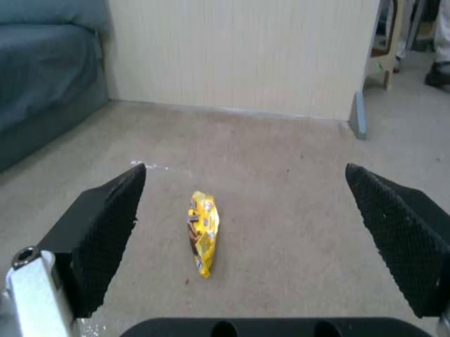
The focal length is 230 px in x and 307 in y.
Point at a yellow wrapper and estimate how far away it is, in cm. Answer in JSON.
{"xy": [202, 213], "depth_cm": 58.5}
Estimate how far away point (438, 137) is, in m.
0.918
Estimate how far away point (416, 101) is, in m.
1.208
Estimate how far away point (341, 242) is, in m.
0.538
